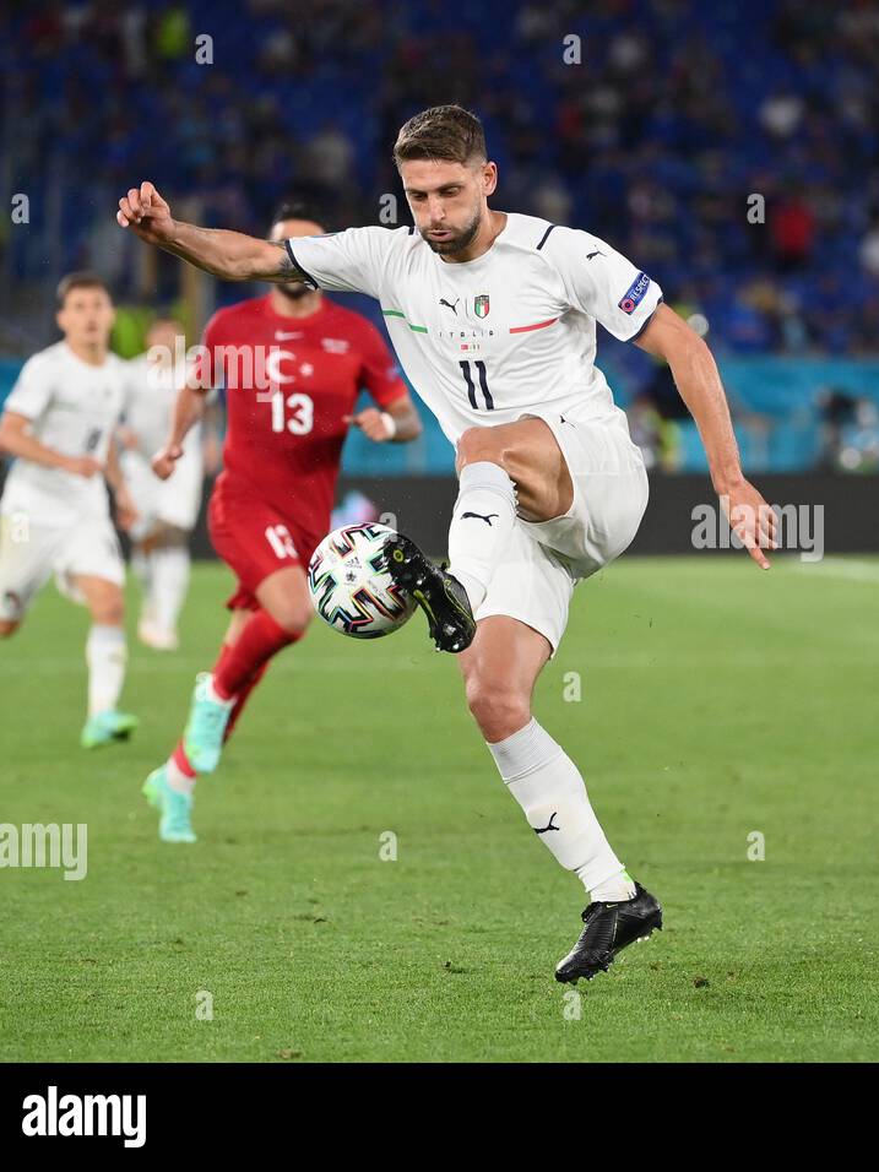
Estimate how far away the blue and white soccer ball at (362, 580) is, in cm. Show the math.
Endpoints: (362, 522), (362, 639)
Real size ≈ 28.5 cm
Size in the image = 639 - 522 = 117 px
Focal length ≈ 4350 px
Distance = focal length × real size / size in the image = 4350 × 28.5 / 117 = 1059.6 cm
